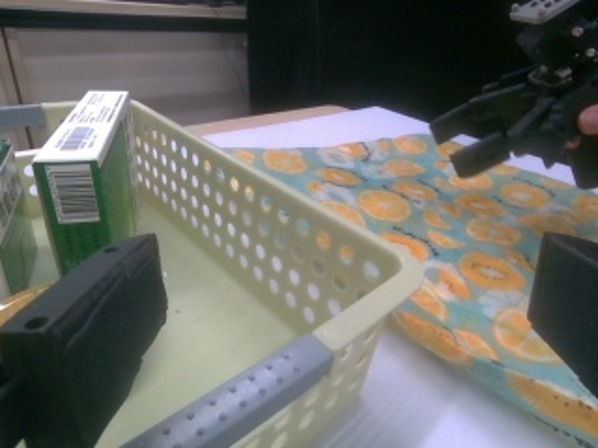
distance from camera to the surface at (230,271)?
(A) 20 in
(B) 11 in
(B)
Tell me the distance between the camera and the surface at (477,342).
(A) 48 in
(B) 10 in
(C) 16 in
(D) 28 in
(B)
Ranking the surface at (475,232) and the surface at (105,266) by distance from the camera, which comes out farther?
(A) the surface at (475,232)
(B) the surface at (105,266)
(A)
Camera distance of the surface at (484,428)?
(A) 80 in
(B) 17 in
(C) 37 in
(D) 8 in
(D)
